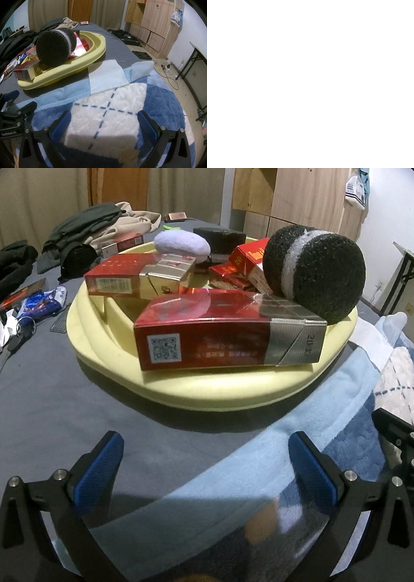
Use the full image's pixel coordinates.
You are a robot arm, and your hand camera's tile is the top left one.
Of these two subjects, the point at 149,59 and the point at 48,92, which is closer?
the point at 48,92

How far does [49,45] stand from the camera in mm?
102

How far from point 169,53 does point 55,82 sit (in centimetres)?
204.7

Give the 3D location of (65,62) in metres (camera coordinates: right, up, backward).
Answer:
(-0.062, 0.044, -0.128)

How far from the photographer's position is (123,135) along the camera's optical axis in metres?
0.092

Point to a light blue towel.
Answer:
(107, 76)

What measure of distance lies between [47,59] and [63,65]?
0.038m

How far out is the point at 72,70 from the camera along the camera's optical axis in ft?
0.421

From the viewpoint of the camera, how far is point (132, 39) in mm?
1458

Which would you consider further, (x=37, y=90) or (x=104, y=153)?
(x=37, y=90)

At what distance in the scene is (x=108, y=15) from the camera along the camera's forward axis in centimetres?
108.2

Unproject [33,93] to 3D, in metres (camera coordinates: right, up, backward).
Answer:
(-0.134, -0.010, -0.123)

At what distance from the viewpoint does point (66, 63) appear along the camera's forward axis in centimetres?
12.6

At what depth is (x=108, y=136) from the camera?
0.092 m

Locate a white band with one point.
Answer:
[67,39]

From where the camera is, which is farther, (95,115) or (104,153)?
(95,115)

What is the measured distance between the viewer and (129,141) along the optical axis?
0.286 ft

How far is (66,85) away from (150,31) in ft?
6.065

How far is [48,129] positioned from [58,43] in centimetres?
11.7

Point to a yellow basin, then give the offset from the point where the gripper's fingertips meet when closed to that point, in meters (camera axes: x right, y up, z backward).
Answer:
(83, 64), offset (-0.033, 0.075, -0.004)
